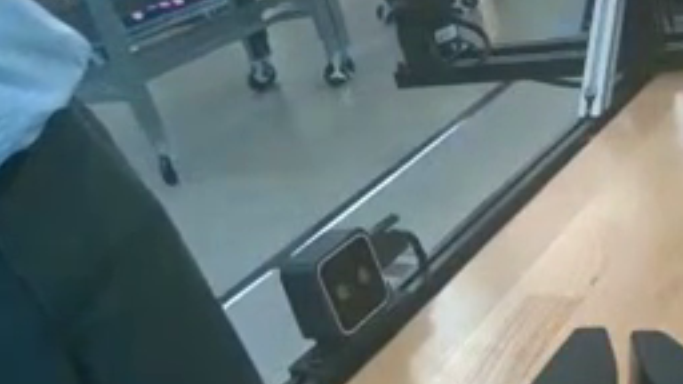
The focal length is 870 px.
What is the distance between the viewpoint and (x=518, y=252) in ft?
1.71

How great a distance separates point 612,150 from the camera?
62.6cm

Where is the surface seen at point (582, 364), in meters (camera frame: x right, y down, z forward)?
(0.027, 0.020, 0.094)

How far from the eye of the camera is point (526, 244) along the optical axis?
1.720 feet

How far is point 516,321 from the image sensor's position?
0.45m

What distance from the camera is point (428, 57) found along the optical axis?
95.4 centimetres

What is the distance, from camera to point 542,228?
541mm

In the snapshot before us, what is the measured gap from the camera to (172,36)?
160.52 inches

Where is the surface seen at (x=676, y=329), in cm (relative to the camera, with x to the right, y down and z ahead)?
(16.0, 6.6, 39.2)

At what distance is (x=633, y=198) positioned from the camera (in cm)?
53.7

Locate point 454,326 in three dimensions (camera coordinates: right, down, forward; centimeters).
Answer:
(6.2, 7.3, 46.1)

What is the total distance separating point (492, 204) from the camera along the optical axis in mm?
594
